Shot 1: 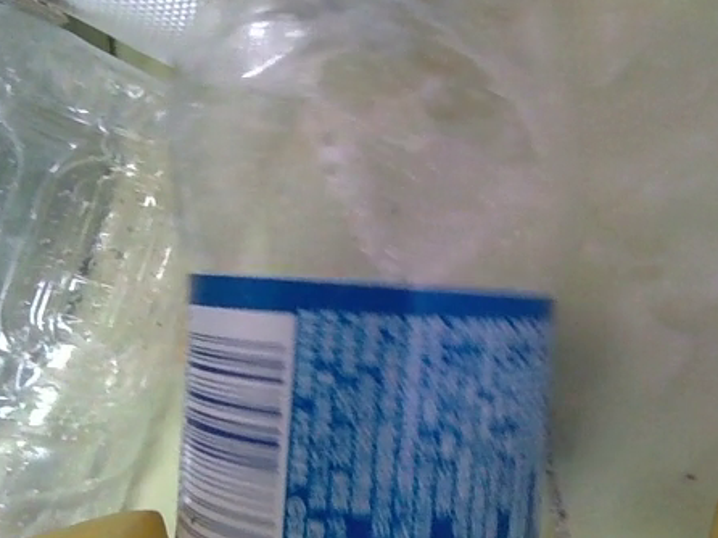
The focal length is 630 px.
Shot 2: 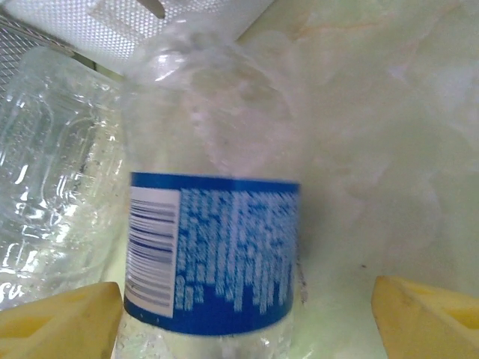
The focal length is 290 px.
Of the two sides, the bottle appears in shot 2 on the left.
